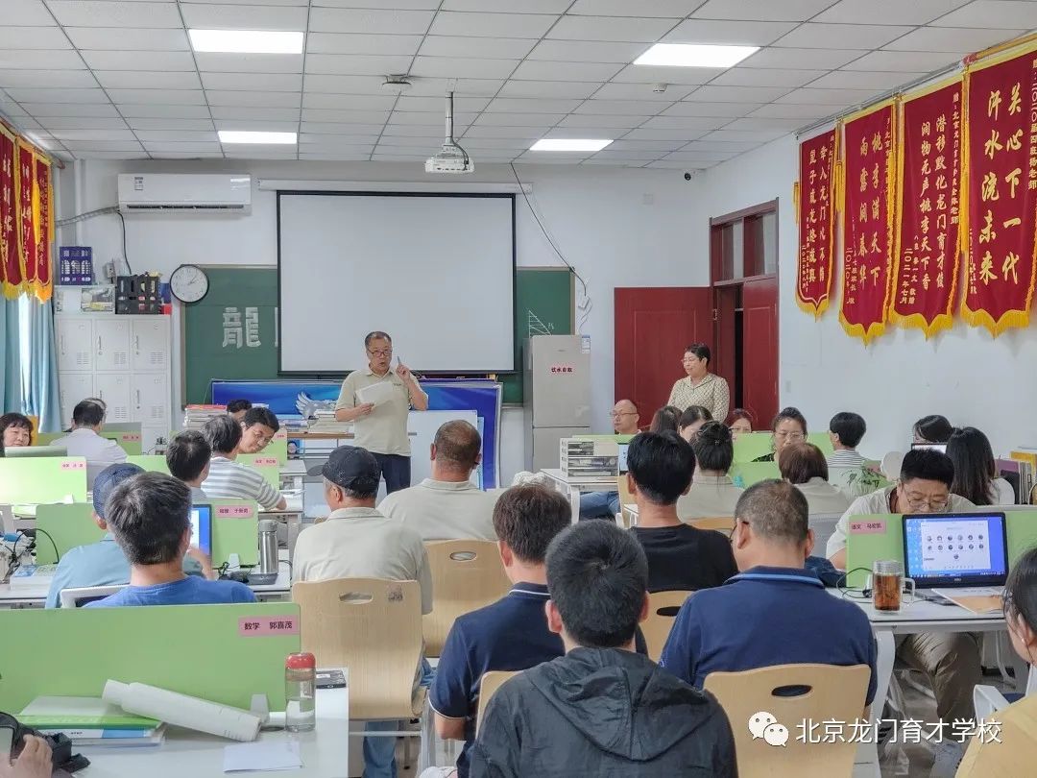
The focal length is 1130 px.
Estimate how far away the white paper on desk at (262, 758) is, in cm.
224.2
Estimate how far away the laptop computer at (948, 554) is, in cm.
398.2
